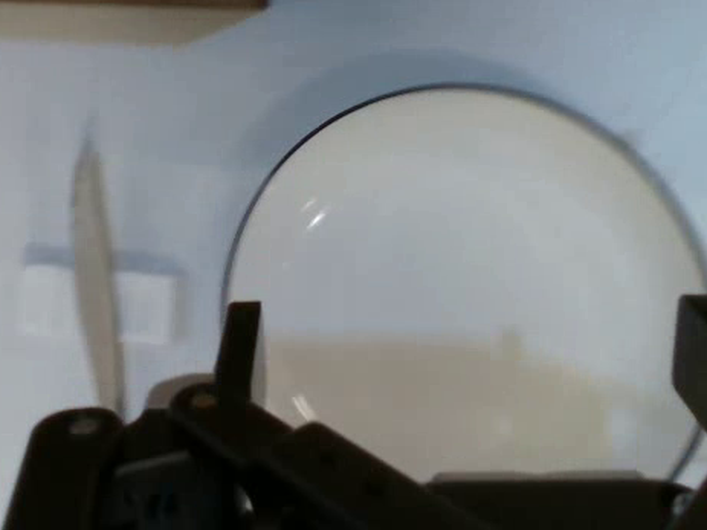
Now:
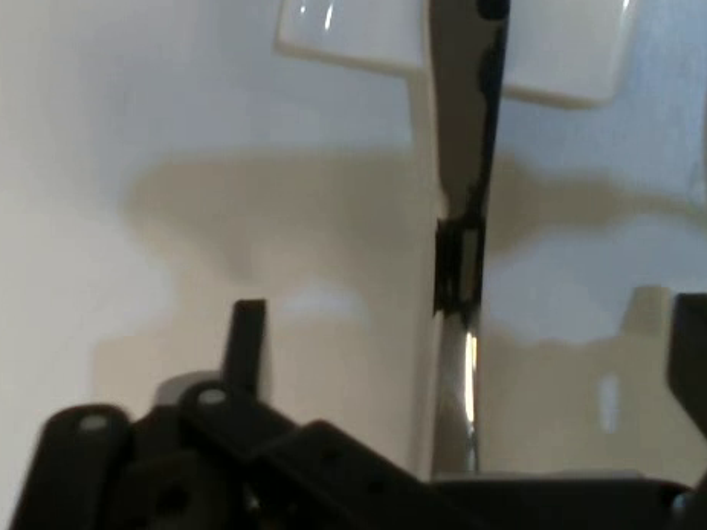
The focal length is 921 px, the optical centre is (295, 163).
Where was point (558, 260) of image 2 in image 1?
hidden
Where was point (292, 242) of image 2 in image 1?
hidden
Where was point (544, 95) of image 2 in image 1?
[145, 347]
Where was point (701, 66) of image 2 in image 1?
[219, 323]
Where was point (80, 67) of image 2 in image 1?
out of view
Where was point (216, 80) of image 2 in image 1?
out of view
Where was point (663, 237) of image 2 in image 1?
hidden
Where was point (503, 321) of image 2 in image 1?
hidden
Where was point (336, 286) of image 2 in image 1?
hidden
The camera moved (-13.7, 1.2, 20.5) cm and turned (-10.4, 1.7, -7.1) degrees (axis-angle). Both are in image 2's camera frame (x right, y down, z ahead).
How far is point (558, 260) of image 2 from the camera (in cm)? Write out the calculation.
Match in image 1: hidden, so can't triangulate
Depth ≈ 21.0 cm
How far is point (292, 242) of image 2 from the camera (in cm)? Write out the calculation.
Match in image 1: hidden, so can't triangulate
Depth ≈ 22.5 cm
